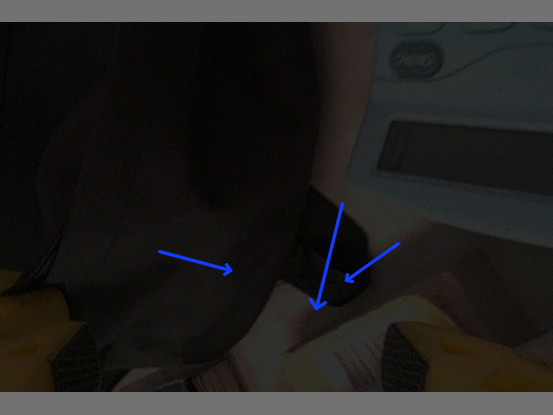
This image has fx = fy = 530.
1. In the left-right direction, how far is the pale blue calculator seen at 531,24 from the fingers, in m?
right 0.085 m
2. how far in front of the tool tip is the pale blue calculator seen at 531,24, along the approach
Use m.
0.083 m
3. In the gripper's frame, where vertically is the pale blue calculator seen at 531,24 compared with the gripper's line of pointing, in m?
up 0.039 m
